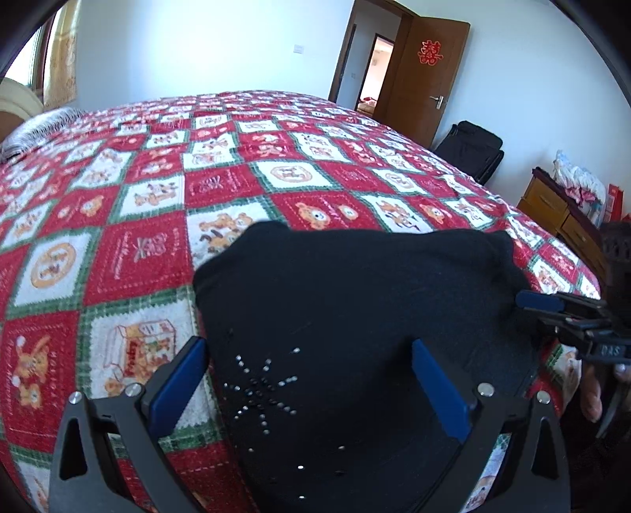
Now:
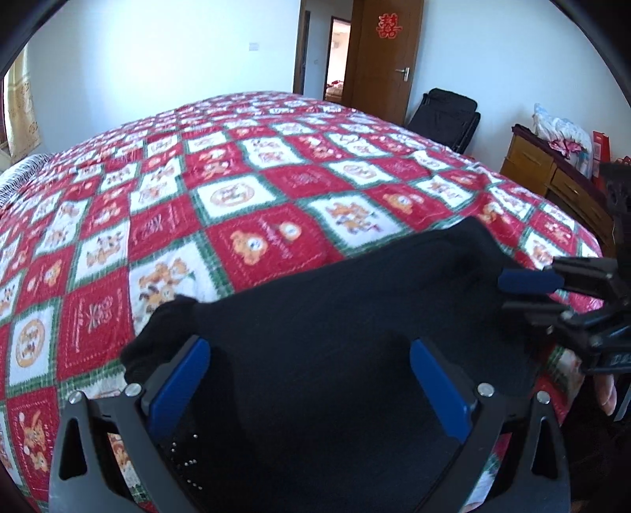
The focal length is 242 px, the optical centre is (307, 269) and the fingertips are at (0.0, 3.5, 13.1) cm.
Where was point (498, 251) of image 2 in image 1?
[512, 265]
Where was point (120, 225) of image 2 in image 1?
[172, 178]
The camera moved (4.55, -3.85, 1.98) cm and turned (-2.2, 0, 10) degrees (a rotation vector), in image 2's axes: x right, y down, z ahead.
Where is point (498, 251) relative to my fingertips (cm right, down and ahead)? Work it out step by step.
Match in image 1: (512, 265)
Lens distortion: too large to triangulate
Estimated depth: about 17.1 cm
Right of the camera: about 17.6 cm
Down from the camera: about -1.6 cm
From the fingertips = (right, down, depth) - fingertips = (17.6, -1.6, 17.1) - (0.0, 3.5, 13.1) = (17.6, -5.1, 4.0) cm
Would the fingertips close on that exact spot? no
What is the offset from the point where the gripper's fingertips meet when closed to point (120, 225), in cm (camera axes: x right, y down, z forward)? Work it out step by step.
Match in image 1: (172, 178)
Lens distortion: too large to triangulate
Estimated depth: about 22.4 cm
Right of the camera: about -22.8 cm
Down from the camera: about -5.3 cm
From the fingertips = (right, down, depth) - fingertips = (-22.8, -5.3, 22.4) - (0.0, 3.5, 13.1) = (-22.8, -8.8, 9.3) cm
Would the fingertips close on that exact spot? no
